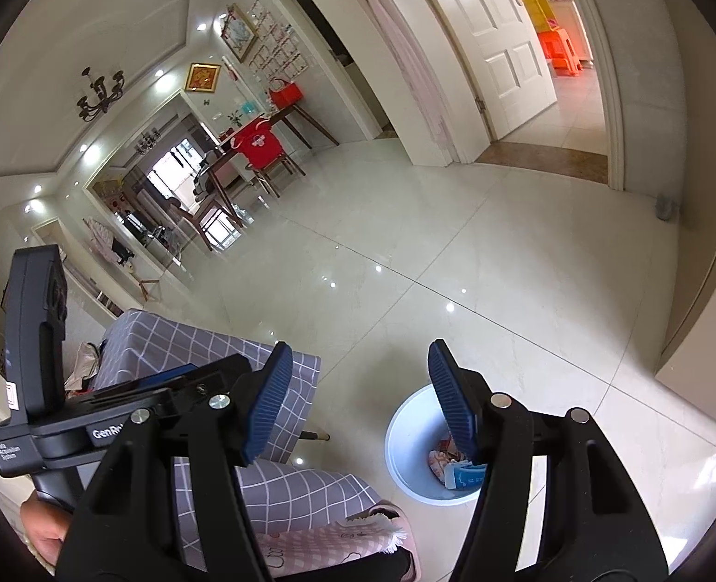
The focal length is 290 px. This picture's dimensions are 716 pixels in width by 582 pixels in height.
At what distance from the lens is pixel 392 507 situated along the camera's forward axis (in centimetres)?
56.3

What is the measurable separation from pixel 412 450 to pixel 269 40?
334.6 cm

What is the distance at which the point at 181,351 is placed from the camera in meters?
0.343

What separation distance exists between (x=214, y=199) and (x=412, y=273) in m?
2.484

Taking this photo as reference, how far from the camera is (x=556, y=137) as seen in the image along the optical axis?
1.118 meters

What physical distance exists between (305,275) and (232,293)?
2.274ft

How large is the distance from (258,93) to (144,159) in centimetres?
240.6

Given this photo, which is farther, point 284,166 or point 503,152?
point 284,166

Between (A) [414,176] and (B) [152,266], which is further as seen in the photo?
(B) [152,266]

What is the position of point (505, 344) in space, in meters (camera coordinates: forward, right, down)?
(0.723, 0.415, 0.158)

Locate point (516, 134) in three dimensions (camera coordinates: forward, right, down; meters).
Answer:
(1.324, 0.949, -0.918)

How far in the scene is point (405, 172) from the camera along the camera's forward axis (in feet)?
5.414

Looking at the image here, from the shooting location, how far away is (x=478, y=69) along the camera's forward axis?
1.075 m

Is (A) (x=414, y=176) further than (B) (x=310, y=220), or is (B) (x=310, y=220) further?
(B) (x=310, y=220)

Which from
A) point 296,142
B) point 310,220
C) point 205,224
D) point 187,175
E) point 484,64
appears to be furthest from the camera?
point 187,175

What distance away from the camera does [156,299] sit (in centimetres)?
305.0

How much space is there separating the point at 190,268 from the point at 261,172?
54.22 inches

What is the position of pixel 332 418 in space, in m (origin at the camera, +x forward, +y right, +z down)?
(0.862, -0.084, 0.416)

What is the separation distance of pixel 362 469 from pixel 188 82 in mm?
4890

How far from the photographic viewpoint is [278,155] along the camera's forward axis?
251.5 centimetres

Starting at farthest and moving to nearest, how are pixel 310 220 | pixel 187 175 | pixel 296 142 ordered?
pixel 187 175 > pixel 296 142 > pixel 310 220

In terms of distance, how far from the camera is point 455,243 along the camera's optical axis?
1.069 metres

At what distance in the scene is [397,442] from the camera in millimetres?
497
